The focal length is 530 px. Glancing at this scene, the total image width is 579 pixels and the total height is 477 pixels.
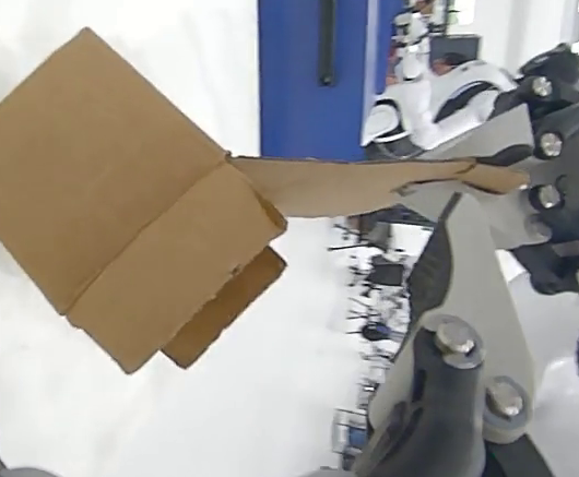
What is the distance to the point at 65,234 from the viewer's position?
0.171 meters

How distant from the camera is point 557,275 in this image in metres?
0.212

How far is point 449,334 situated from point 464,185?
119mm

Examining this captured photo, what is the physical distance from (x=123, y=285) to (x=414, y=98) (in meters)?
2.324

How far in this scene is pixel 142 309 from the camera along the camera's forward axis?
0.552ft

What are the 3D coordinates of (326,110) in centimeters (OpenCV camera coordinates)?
(5.1, -17.5, 72.9)

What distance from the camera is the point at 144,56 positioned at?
1.220 feet

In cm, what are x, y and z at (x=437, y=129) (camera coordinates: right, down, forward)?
(62.2, -46.8, 235.5)

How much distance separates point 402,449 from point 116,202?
0.422ft

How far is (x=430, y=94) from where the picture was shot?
240.4 cm

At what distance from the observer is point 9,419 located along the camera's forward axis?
0.274 metres

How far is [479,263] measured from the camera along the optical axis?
0.109 metres

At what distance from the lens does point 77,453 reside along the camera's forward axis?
34.9cm

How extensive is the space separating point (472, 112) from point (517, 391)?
240.8 centimetres

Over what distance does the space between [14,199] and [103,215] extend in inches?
1.31

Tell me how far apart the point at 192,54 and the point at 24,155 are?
319 millimetres

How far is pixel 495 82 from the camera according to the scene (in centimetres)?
235.7

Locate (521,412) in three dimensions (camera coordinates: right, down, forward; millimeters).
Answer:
(35, 26, 91)
